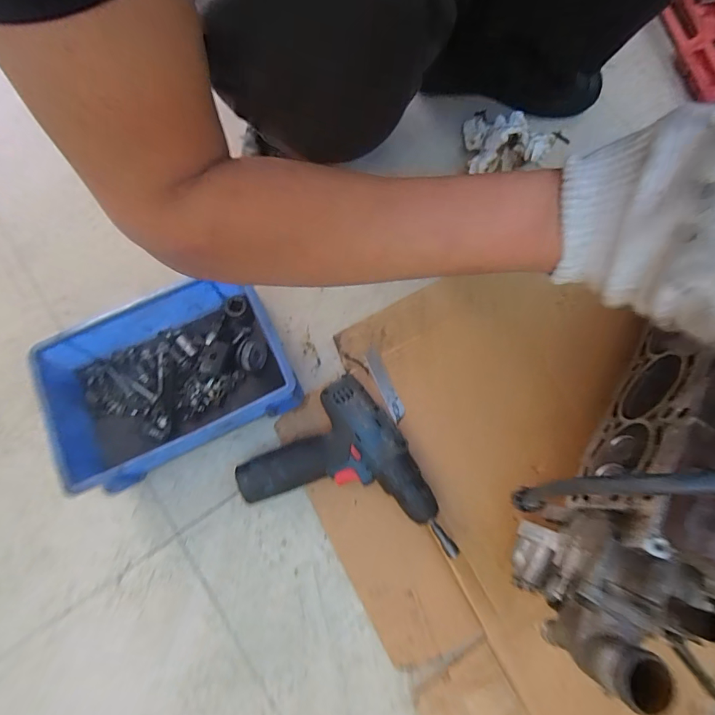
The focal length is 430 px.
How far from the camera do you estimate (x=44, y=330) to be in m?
0.541

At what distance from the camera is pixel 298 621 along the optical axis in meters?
0.475

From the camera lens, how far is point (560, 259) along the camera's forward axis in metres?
0.243

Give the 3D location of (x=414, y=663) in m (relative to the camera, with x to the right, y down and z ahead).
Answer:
(0.061, 0.329, 0.462)

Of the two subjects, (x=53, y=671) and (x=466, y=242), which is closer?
(x=466, y=242)

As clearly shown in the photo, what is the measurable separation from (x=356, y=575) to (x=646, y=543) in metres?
0.305

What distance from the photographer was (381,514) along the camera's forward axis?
49.7cm

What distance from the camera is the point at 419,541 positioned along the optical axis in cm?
49.0

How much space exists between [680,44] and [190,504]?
3.048ft

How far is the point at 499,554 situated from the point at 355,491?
178 millimetres

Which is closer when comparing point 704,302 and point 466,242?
point 704,302

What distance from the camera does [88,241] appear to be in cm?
57.4

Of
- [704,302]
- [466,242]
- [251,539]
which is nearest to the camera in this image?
[704,302]

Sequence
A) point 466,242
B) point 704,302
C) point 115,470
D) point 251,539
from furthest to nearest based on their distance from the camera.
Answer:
point 251,539 → point 115,470 → point 466,242 → point 704,302

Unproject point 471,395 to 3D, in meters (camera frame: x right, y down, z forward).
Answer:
(0.140, 0.047, 0.533)

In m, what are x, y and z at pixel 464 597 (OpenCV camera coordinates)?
(0.119, 0.266, 0.477)

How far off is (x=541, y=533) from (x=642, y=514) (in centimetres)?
14.2

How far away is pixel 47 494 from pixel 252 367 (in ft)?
0.948

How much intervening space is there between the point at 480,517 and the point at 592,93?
586mm

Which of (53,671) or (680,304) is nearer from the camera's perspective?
(680,304)

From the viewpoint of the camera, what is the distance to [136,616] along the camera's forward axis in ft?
1.550

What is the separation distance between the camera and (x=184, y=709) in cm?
45.5

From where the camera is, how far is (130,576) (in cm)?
48.6
